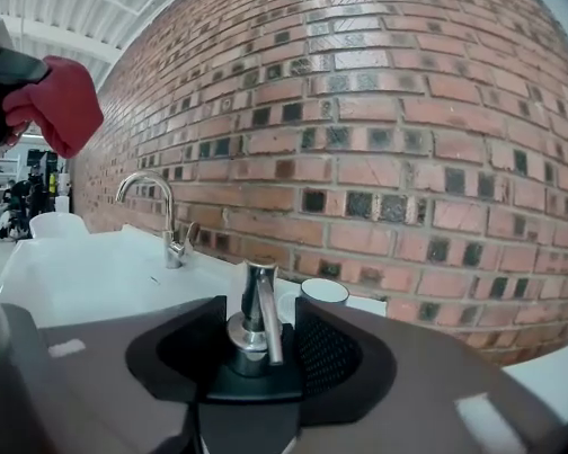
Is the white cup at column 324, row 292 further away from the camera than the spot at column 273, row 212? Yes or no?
no

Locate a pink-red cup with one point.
can't see any pink-red cup

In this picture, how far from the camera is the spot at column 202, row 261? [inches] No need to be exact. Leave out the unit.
17

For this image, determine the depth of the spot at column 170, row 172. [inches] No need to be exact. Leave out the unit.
19

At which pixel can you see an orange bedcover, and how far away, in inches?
no orange bedcover in view

